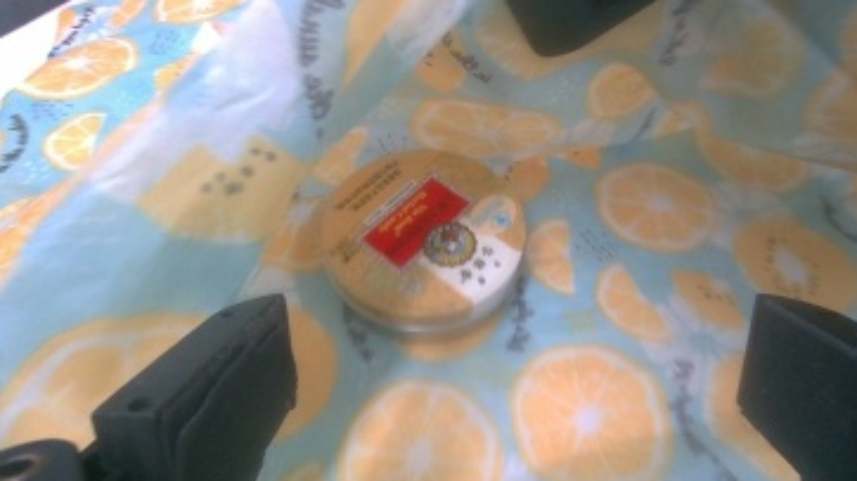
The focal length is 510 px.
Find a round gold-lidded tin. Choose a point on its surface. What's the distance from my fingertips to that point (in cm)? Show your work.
Where the fingertips would meet: at (510, 313), depth ≈ 11.2 cm
Round gold-lidded tin: at (424, 231), depth ≈ 17.2 cm
Ahead = object depth - fingertip depth = 17.2 - 11.2 = 6.0 cm
Right of the fingertips ≈ -2.3 cm
Down from the fingertips ≈ -2.4 cm
Straight-line distance = √(ahead² + right² + down²) = √(6.0² + (-2.3)² + (-2.4)²) = 6.9 cm
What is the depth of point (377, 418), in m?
0.16
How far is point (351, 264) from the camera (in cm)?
16.7
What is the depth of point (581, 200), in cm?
20.9
